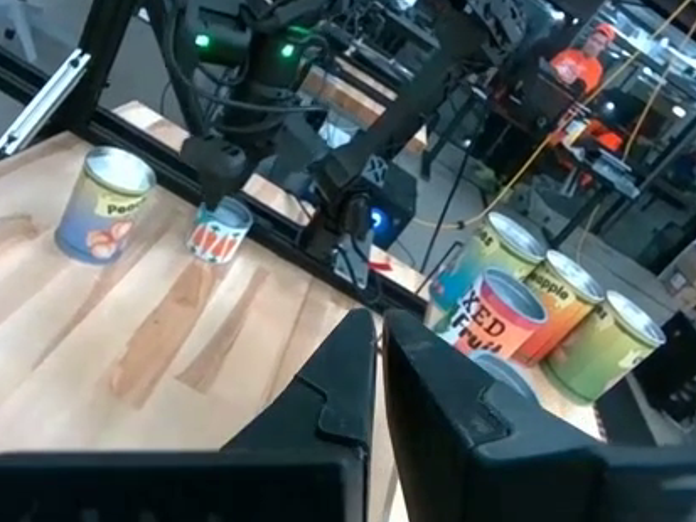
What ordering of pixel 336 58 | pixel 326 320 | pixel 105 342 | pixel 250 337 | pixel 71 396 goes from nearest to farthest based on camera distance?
pixel 71 396
pixel 105 342
pixel 250 337
pixel 326 320
pixel 336 58

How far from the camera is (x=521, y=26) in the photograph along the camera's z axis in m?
0.607

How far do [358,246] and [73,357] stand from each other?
423mm

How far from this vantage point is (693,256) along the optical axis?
5044 mm

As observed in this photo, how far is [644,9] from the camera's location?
4.467m

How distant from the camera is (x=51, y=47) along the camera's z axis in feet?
8.372

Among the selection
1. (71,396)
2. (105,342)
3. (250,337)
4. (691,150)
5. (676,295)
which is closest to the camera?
(71,396)

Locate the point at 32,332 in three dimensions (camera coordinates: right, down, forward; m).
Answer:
(-0.261, 0.059, 0.448)

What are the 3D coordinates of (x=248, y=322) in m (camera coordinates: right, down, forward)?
(-0.111, 0.068, 0.610)

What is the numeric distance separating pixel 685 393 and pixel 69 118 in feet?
12.196

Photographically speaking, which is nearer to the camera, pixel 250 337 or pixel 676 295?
pixel 250 337

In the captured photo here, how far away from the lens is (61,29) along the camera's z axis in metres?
2.713

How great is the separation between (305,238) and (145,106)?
36.0 centimetres

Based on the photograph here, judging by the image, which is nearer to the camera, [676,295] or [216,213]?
[216,213]

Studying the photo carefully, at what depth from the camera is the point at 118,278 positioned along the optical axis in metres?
0.549

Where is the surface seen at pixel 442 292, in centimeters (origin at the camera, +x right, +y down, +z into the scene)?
(9.2, 3.0, 54.6)

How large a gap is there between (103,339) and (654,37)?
5232mm

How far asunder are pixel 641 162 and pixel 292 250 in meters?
4.986

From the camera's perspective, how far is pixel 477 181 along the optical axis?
14.816 ft

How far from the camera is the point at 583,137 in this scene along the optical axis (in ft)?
14.058

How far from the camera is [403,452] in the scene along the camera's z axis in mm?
90

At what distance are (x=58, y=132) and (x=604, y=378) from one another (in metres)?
0.692

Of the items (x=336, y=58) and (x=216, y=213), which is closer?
(x=216, y=213)
